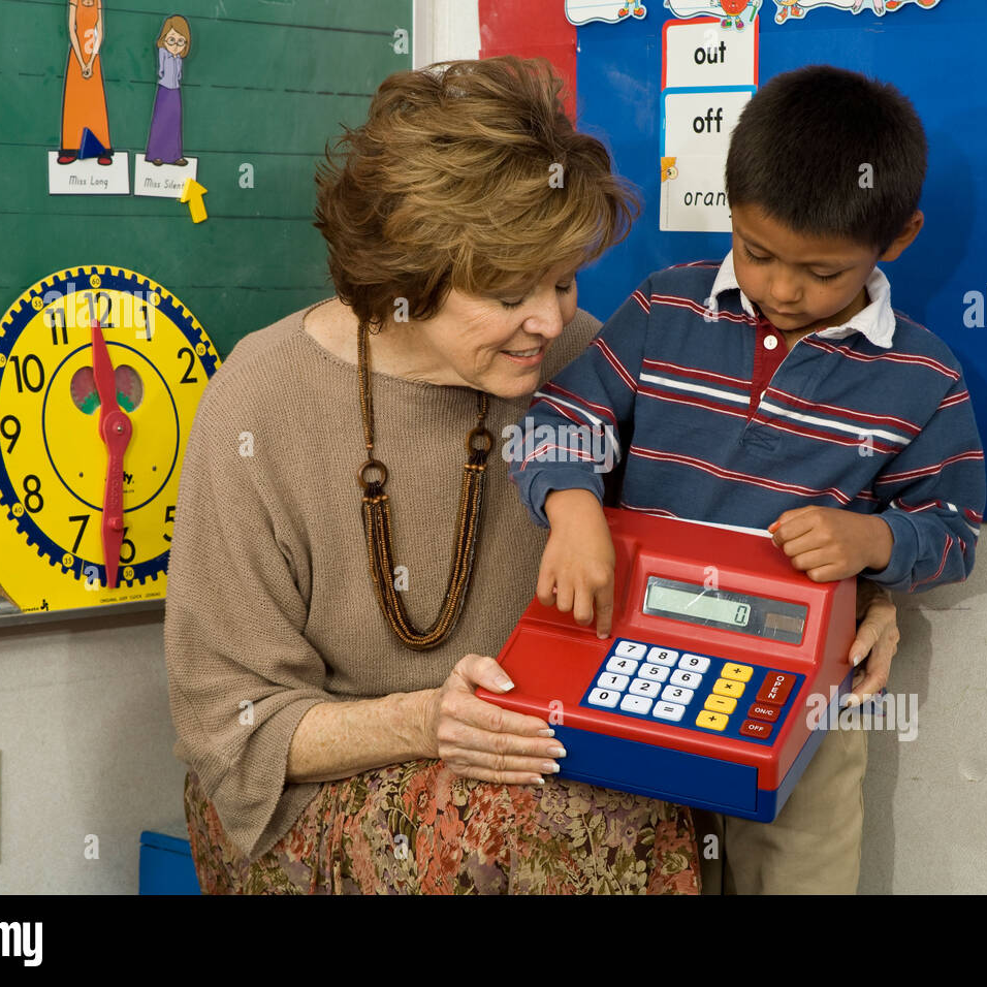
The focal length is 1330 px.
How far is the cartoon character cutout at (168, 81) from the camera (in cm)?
150.2
